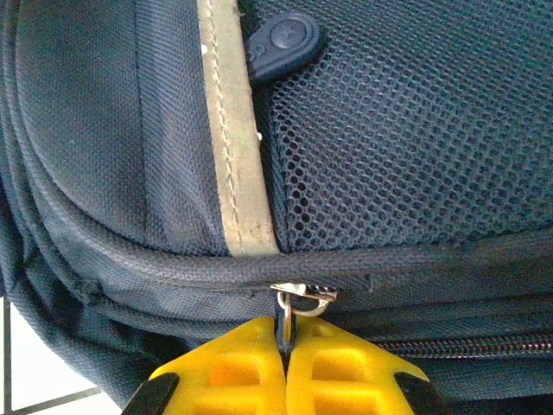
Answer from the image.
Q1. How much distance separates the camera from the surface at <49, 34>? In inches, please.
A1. approx. 3.7 inches

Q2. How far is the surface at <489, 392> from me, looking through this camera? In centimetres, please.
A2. approx. 9.4 centimetres

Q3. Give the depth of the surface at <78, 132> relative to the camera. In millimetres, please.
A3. approx. 85 millimetres

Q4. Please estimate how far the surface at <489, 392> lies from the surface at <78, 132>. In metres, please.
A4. approx. 0.130 metres

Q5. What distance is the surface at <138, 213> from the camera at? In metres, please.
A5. approx. 0.080 metres

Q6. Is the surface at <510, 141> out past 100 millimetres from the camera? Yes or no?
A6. no

